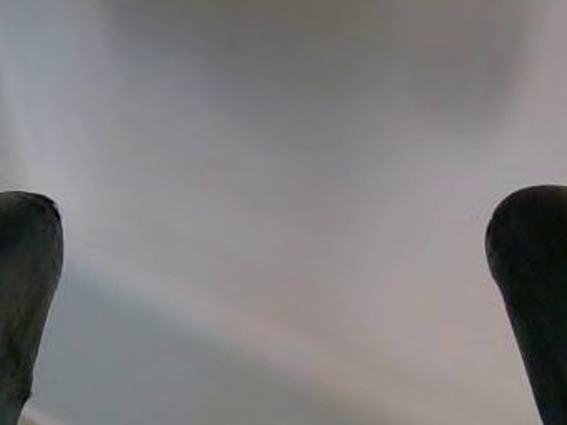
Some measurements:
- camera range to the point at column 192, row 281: 23.2 cm
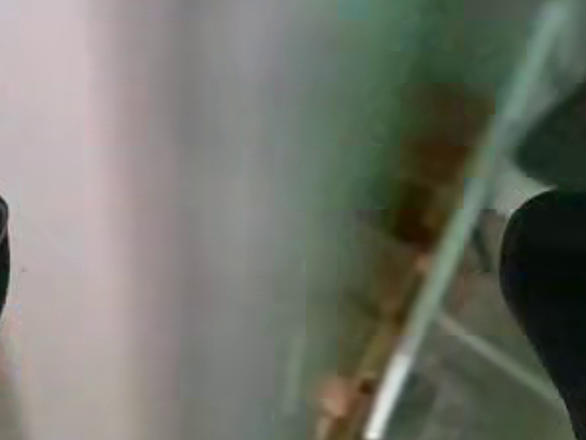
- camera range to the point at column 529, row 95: 66.1 cm
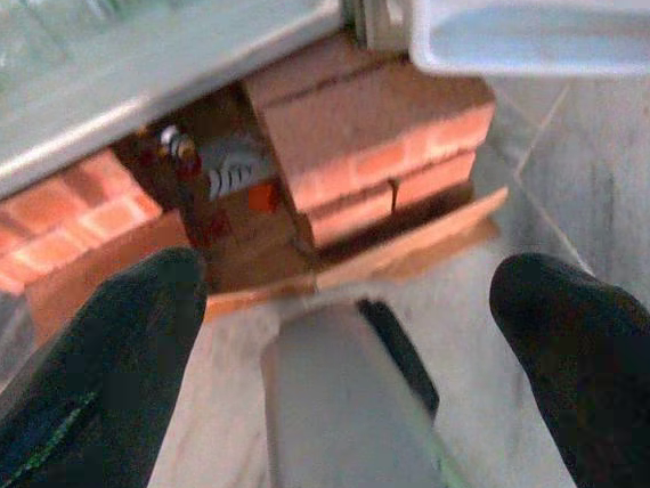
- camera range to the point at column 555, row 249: 55.4 cm
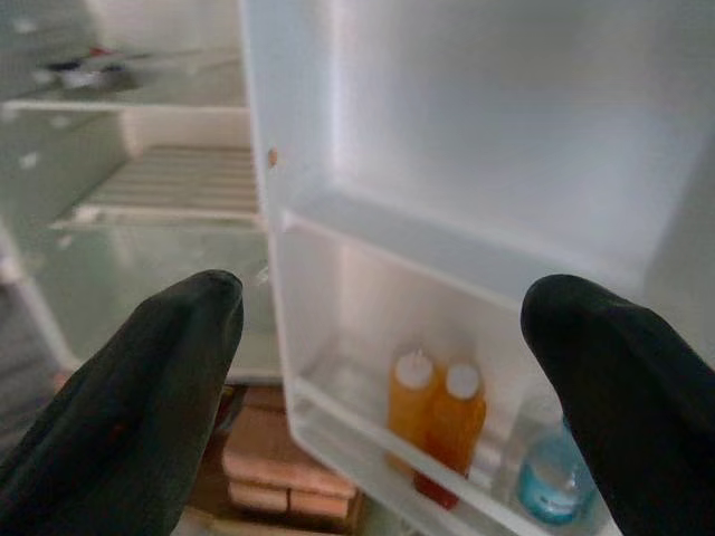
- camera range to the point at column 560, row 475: 39.6 cm
